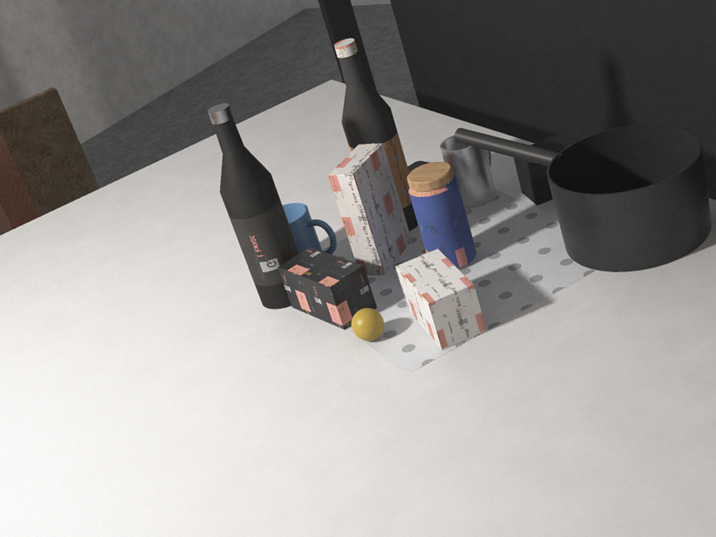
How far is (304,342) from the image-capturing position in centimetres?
151.8

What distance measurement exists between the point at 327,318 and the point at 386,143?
0.948 feet

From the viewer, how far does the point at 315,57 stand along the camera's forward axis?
546.2 cm

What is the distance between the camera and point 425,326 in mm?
1445

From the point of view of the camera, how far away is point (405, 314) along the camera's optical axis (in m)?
1.51

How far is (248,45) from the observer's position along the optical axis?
236.01 inches

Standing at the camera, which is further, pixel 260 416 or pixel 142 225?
pixel 142 225

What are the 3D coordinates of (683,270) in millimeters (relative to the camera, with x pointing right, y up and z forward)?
(408, -2, 1409)

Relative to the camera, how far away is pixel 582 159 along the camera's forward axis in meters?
1.56

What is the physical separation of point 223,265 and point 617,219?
26.47 inches

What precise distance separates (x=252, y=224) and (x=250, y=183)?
0.194 feet

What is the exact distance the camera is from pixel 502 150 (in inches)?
62.23

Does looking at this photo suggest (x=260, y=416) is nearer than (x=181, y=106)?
Yes

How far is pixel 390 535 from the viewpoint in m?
1.14

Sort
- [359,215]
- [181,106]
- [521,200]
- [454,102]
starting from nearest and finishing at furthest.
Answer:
[359,215] → [521,200] → [454,102] → [181,106]

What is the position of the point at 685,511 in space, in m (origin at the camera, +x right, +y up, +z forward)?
(0.306, -0.227, 1.053)

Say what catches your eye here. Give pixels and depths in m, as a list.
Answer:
- bottle [253,211]: 1.546 m

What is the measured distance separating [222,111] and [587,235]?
1.664 feet
